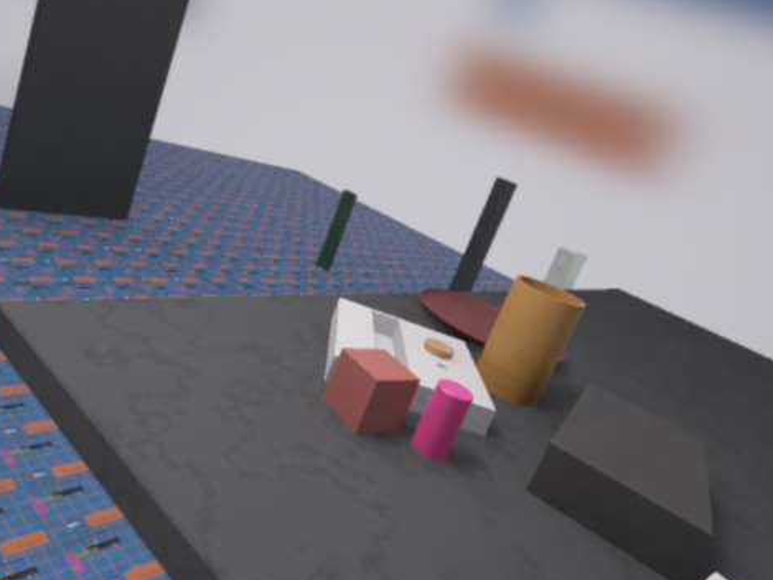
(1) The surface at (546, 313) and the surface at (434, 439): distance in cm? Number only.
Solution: 21.2
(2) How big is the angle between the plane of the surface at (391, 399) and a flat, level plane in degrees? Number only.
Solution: 90
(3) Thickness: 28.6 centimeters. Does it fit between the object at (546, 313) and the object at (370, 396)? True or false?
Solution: False.
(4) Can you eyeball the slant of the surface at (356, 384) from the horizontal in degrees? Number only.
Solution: 90
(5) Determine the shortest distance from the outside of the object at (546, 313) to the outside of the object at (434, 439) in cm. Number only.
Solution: 16.4
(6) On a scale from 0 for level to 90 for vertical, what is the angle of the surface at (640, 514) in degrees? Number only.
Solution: 90
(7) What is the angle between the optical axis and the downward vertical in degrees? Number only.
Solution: 75
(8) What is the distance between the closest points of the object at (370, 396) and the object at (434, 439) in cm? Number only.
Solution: 1.2
